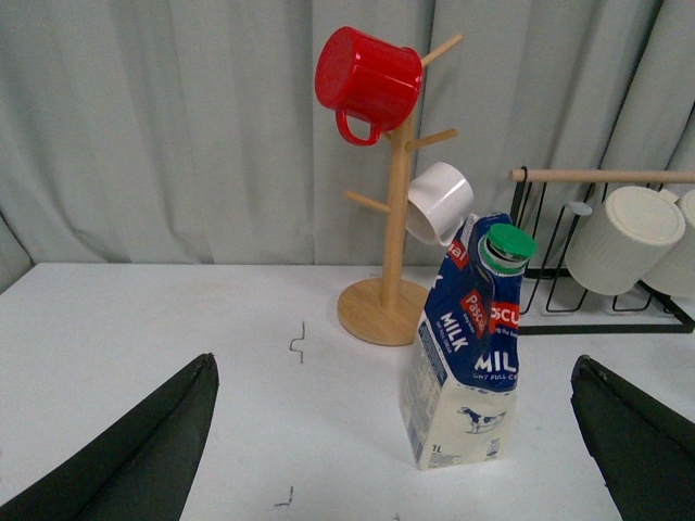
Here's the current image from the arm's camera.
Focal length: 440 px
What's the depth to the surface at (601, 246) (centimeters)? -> 44.4 centimeters.
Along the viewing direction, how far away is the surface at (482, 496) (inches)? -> 13.5 inches.
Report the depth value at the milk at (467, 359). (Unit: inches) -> 11.9 inches.
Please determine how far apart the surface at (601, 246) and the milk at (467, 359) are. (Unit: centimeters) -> 24.3 centimeters.
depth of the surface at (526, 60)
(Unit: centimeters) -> 47.0 centimeters.
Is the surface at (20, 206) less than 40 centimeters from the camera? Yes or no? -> No.
